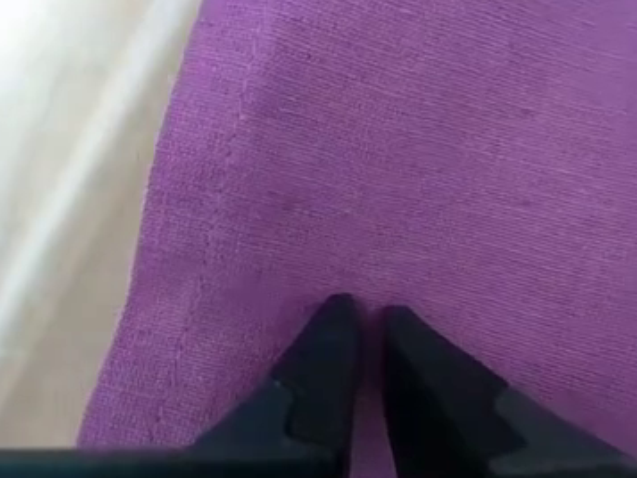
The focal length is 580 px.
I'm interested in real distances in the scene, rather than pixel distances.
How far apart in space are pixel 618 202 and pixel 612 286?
0.048 ft

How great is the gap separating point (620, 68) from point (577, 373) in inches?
2.12

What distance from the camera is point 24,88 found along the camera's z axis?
0.341 ft

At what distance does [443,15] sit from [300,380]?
6.6cm

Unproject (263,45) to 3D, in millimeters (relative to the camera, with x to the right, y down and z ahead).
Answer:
(-10, -33, 98)

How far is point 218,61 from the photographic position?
0.326 ft

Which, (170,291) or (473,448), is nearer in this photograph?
(473,448)

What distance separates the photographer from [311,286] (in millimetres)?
100

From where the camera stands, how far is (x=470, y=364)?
8.0 centimetres

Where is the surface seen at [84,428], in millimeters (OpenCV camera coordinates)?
(-40, 32, 98)

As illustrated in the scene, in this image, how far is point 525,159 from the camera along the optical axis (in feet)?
0.325

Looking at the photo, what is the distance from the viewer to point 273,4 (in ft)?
0.324

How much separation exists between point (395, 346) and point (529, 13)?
2.41 inches

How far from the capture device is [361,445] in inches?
3.85

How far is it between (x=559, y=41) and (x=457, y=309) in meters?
0.050

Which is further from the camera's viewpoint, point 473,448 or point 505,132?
point 505,132

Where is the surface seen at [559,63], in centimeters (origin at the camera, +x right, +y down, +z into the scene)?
(4.2, -3.1, 9.9)

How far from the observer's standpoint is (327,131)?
0.098m

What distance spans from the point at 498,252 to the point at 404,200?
0.018 m

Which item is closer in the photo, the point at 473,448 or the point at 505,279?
the point at 473,448

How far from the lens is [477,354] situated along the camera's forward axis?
101 mm
